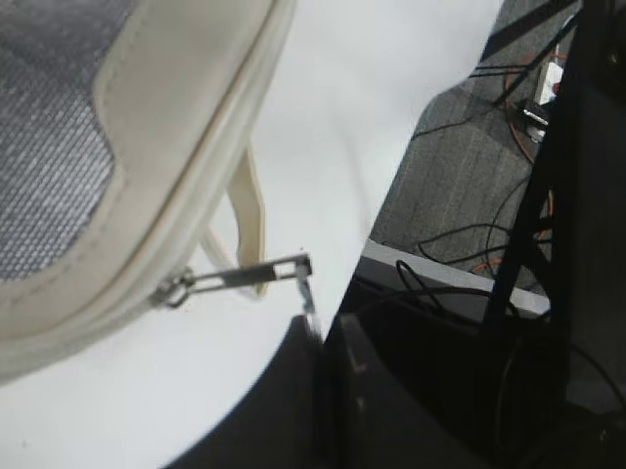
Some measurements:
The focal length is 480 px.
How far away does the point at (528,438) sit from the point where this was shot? around 359 millimetres
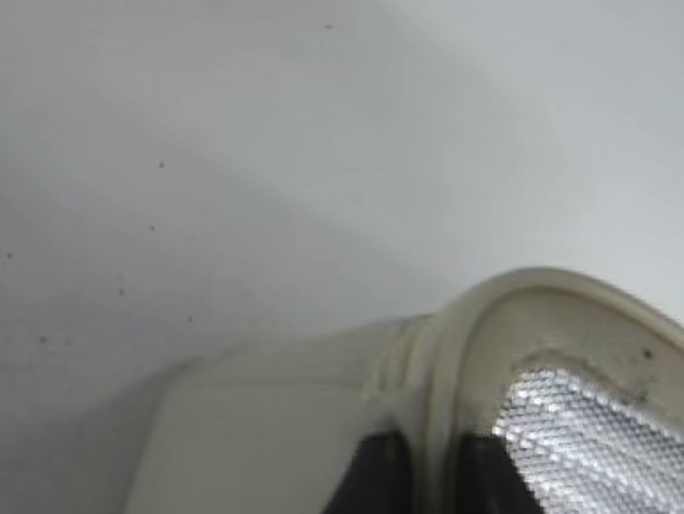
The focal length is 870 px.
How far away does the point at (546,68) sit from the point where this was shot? around 325 millimetres
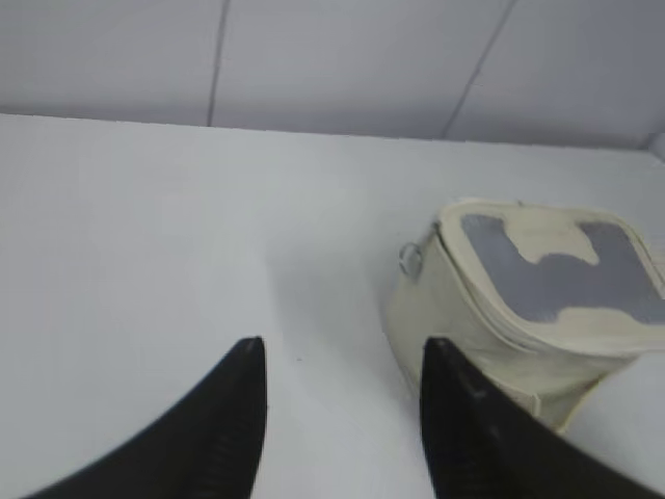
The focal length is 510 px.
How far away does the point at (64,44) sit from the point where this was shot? around 588 millimetres
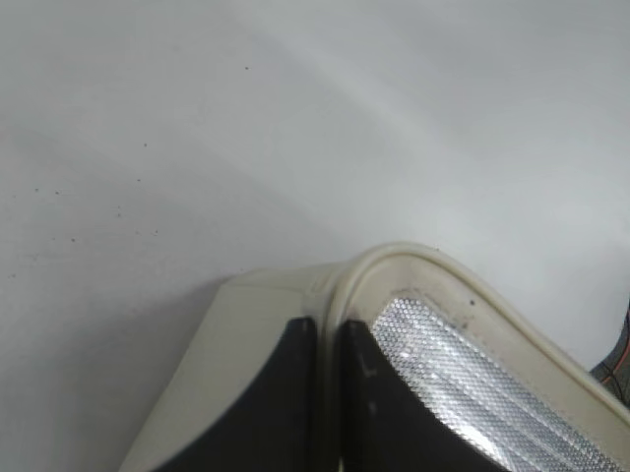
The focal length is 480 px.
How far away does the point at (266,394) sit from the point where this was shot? around 83 millimetres
